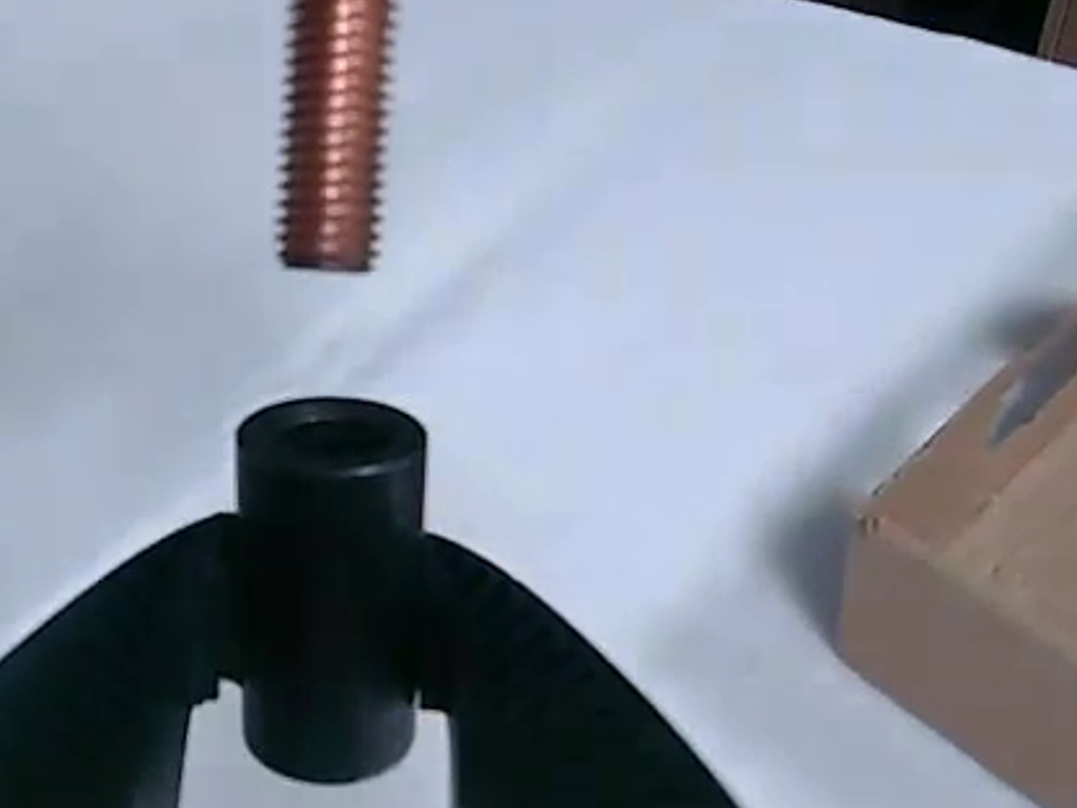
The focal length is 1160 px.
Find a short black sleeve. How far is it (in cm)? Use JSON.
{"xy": [330, 589], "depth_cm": 13.0}
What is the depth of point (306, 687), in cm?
13.4
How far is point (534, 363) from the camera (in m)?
0.423
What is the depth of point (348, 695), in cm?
13.4
